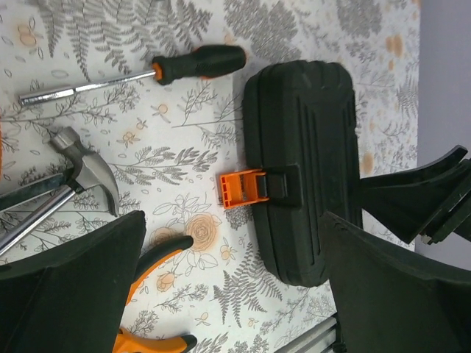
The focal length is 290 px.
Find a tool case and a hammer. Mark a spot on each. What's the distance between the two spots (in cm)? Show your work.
Tool case: at (299, 117), depth ≈ 28.2 cm
Hammer: at (92, 172), depth ≈ 20.9 cm
Gap across the image ≈ 17.7 cm
Depth gap = 28.2 - 20.9 = 7.3 cm
Straight-line distance = √(gap across the image² + depth gap²) = √(17.7² + 7.3²) = 19.1 cm
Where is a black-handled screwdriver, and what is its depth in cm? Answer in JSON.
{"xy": [210, 62], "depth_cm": 25.7}
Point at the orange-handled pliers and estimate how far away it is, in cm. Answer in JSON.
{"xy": [126, 342], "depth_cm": 23.0}
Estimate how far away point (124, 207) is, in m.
0.243
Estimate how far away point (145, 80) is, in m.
0.249
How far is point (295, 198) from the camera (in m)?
0.291
